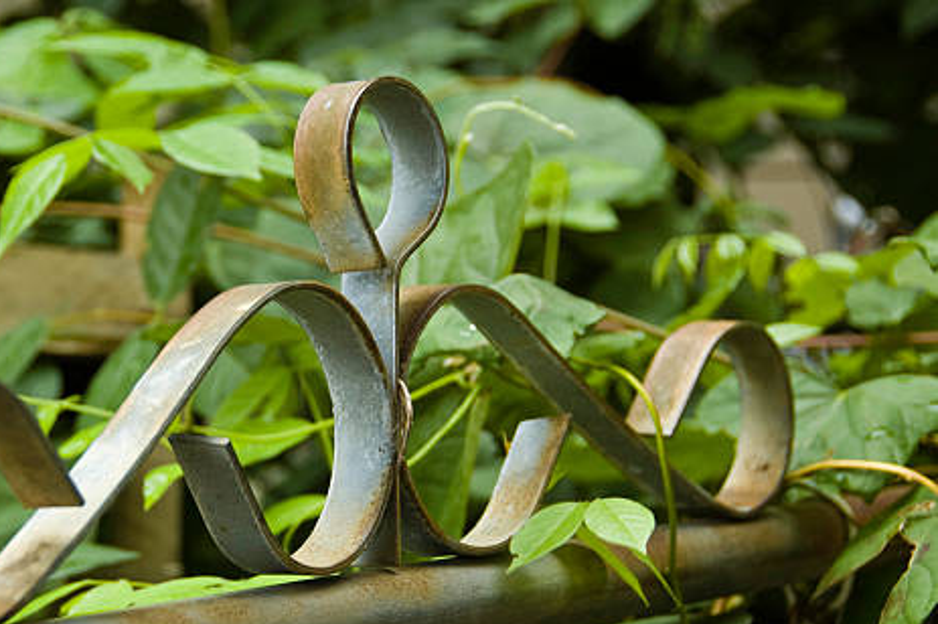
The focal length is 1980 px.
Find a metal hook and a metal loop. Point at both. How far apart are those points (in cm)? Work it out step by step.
Metal hook: at (341, 179), depth ≈ 77.2 cm
Metal loop: at (106, 466), depth ≈ 70.6 cm
Gap in the image plane ≈ 13.9 cm
Depth gap = 77.2 - 70.6 = 6.6 cm
Distance = sqrt(gap in the image plane^2 + depth gap^2) = sqrt(13.9^2 + 6.6^2) = 15.4 cm
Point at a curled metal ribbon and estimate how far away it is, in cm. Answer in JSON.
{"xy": [357, 394], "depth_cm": 79.4}
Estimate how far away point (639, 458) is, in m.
0.912
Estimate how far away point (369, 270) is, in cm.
79.9
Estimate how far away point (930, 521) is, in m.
0.926
